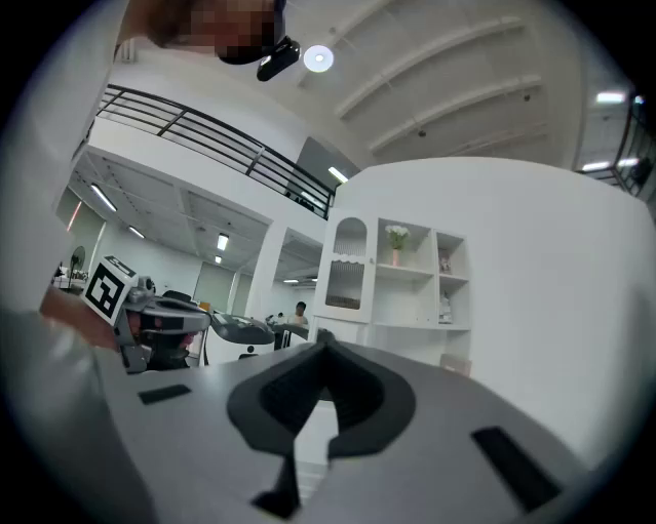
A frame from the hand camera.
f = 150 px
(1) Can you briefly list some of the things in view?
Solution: Gripper, table, shelves, flowers in a vase, railing, ceiling lights, people
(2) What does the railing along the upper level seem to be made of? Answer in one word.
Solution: Metal
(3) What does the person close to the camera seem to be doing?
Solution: Using hand-held grippers at a table
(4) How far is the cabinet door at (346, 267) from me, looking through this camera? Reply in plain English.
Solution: The distance between the lens and the cabinet door at (346, 267) is 84.4 cm.
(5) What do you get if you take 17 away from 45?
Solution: Taking 17 away from 45 leaves 28.
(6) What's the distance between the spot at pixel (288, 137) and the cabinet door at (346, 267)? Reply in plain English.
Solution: The 3D distance between the spot at pixel (288, 137) and the cabinet door at (346, 267) comes to 336.9 cm.
